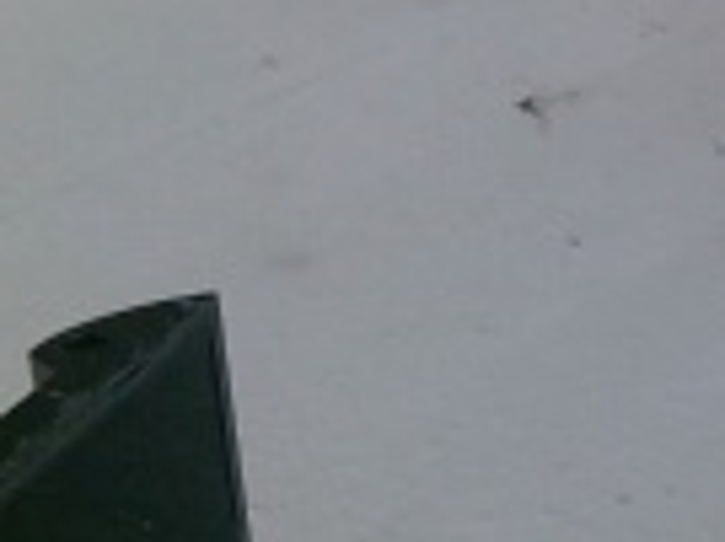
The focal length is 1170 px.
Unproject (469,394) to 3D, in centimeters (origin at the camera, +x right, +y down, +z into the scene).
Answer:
(1.6, 1.8, 16.9)

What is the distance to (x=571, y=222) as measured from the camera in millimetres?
198

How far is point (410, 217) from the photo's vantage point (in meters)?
0.20

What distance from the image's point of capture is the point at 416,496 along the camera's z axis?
0.16m

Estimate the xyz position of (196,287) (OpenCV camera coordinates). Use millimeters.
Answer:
(-25, 3, 197)

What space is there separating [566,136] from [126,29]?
10.3 cm

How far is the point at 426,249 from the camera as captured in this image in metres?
0.20

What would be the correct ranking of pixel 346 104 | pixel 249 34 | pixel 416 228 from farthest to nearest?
pixel 249 34 > pixel 346 104 > pixel 416 228

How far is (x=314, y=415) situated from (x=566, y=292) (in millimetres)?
44

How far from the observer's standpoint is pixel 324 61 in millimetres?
250

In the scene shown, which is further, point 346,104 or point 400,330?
point 346,104

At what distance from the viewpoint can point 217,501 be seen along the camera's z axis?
0.324 feet

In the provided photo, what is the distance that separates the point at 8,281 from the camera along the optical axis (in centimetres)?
20.4

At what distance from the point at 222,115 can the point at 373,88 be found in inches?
1.14

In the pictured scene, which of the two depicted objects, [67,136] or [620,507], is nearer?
[620,507]

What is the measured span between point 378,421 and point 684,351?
0.05m

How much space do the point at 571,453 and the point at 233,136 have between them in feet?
0.34

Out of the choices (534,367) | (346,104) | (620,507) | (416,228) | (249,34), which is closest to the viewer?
(620,507)

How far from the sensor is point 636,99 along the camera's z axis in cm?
22.6

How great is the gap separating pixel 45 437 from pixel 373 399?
95mm

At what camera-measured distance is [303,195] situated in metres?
0.21

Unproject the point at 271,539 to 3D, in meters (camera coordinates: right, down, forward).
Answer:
(-0.011, 0.035, 0.154)
